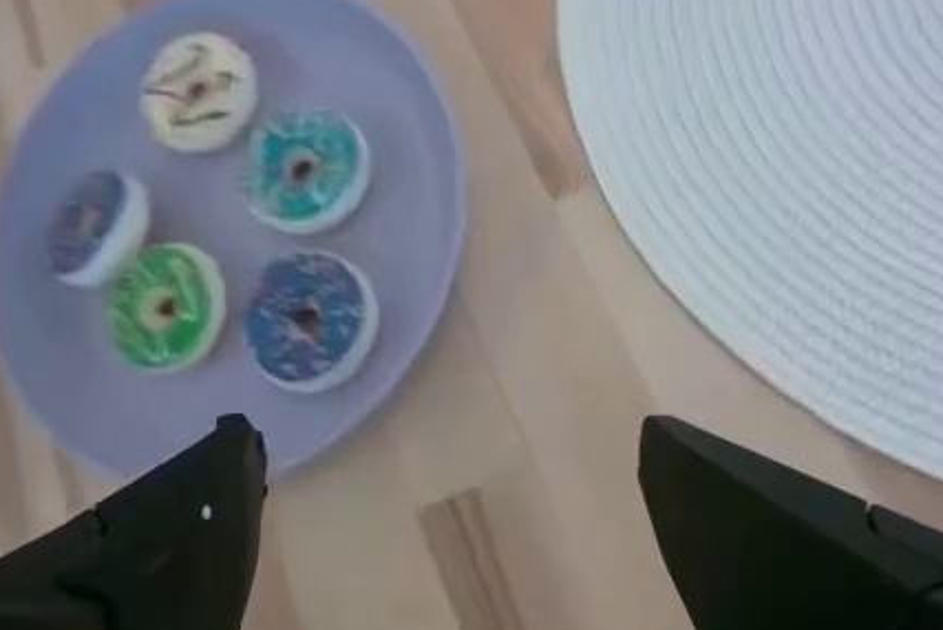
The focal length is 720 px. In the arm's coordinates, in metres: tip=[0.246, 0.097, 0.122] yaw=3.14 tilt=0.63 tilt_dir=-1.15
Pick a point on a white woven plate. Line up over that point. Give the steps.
White woven plate: at (829, 65)
Going straight down, the gripper lands at: (541, 457)
Gap right in the image ≈ 0.098 m
Gap up in the image ≈ 0.125 m
Image right, in the arm's axes = (cos(yaw), sin(yaw)) = (cos(3.14), sin(3.14)) = (-1.000, 0.002)
Image up, in the arm's axes = (-sin(yaw), cos(yaw)) = (-0.002, -1.000)
Move = gap right × image right + gap up × image up = 0.098 × (-1.000, 0.002) + 0.125 × (-0.002, -1.000) = (-0.098, -0.125) m
Goal = tip + move = (0.246, 0.097) + (-0.098, -0.125) = (0.148, -0.028) m
Length of the move = √((-0.098)² + (-0.125)²) = 0.159 m
Lined up to begin with (within 0.02 m)? 0.159 ≥ 0.02, so no
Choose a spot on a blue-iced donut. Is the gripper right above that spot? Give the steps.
Blue-iced donut: at (312, 308)
Going straight down, the gripper lands at: (541, 457)
Gap right in the image ≈ -0.074 m
Gap up in the image ≈ 0.051 m
Image right, in the arm's axes = (cos(yaw), sin(yaw)) = (cos(3.14), sin(3.14)) = (-1.000, 0.002)
Image up, in the arm's axes = (-sin(yaw), cos(yaw)) = (-0.002, -1.000)
Move = gap right × image right + gap up × image up = -0.074 × (-1.000, 0.002) + 0.051 × (-0.002, -1.000) = (0.074, -0.051) m
Goal = tip + move = (0.246, 0.097) + (0.074, -0.051) = (0.320, 0.046) m
Length of the move = √(0.074² + (-0.051)²) = 0.090 m
Lined up (within 0.02 m)? 0.090 ≥ 0.02, so no
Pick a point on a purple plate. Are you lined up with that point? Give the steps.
Purple plate: at (336, 60)
Going straight down, the gripper lands at: (541, 457)
Gap right in the image ≈ -0.070 m
Gap up in the image ≈ 0.150 m
Image right, in the arm's axes = (cos(yaw), sin(yaw)) = (cos(3.14), sin(3.14)) = (-1.000, 0.002)
Image up, in the arm's axes = (-sin(yaw), cos(yaw)) = (-0.002, -1.000)
Move = gap right × image right + gap up × image up = -0.070 × (-1.000, 0.002) + 0.150 × (-0.002, -1.000) = (0.070, -0.150) m
Goal = tip + move = (0.246, 0.097) + (0.070, -0.150) = (0.316, -0.053) m
Length of the move = √(0.070² + (-0.150)²) = 0.166 m
Lined up (within 0.02 m)? 0.166 ≥ 0.02, so no
